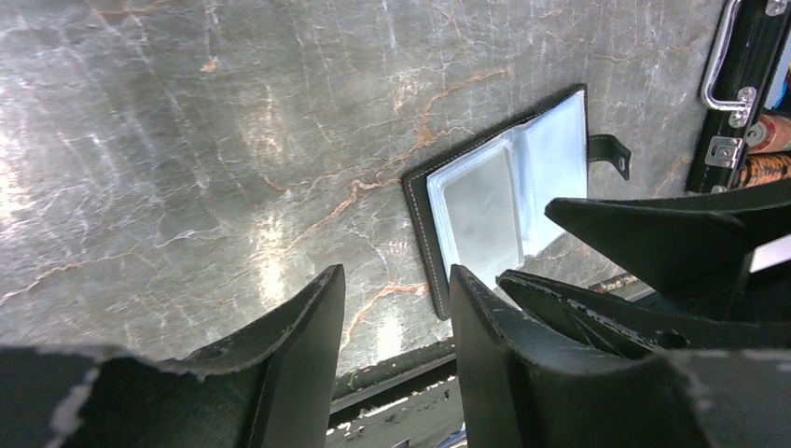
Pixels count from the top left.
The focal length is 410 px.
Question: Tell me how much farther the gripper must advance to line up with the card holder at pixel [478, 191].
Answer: 3.6 inches

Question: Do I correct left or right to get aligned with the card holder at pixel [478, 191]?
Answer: right

